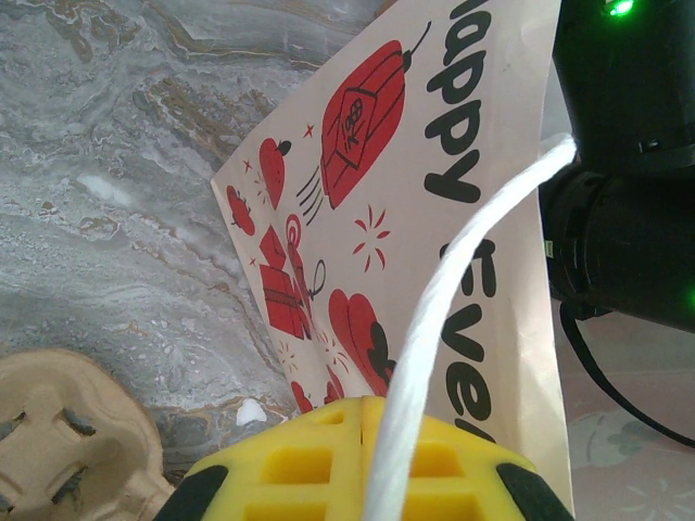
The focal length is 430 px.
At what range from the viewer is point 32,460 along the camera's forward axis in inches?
9.06

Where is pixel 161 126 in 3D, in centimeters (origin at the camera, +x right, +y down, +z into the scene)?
(-13.7, -9.7, 30.4)

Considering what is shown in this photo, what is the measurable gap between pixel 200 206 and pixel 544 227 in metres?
0.23

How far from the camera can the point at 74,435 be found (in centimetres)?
24.0

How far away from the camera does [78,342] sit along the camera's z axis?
256 millimetres

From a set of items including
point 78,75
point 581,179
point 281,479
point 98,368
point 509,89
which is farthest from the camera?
point 78,75

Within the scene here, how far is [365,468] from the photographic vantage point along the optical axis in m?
0.06

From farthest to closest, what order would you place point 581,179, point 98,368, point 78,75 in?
1. point 78,75
2. point 98,368
3. point 581,179

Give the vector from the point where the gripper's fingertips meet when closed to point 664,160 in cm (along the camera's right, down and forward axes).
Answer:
(8.2, -6.2, 1.9)

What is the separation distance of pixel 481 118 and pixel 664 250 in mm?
69

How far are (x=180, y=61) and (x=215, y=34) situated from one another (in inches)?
1.60

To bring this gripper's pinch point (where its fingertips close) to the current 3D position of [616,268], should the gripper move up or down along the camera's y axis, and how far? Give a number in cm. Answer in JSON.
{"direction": "up", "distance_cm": 3.2}

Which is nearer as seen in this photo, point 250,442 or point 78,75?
point 250,442

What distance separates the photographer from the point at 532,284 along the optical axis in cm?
9.9

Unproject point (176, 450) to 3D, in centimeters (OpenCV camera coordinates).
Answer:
(-11.4, 12.2, 27.2)

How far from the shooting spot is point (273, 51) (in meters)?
0.36

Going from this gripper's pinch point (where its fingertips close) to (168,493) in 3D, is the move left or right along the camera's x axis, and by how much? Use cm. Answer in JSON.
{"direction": "left", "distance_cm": 10.0}

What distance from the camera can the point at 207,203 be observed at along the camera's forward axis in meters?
0.31

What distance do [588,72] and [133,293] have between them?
0.27 metres

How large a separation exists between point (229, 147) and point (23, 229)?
144mm

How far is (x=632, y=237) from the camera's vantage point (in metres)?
0.14

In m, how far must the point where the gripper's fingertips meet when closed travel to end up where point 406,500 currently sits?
0.04

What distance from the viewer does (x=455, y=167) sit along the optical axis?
12.5cm

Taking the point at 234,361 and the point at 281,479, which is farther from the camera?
the point at 234,361

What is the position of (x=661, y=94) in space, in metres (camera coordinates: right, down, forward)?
(0.077, -0.042, 0.105)

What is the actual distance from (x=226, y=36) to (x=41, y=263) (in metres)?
0.22

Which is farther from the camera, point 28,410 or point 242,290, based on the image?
point 242,290
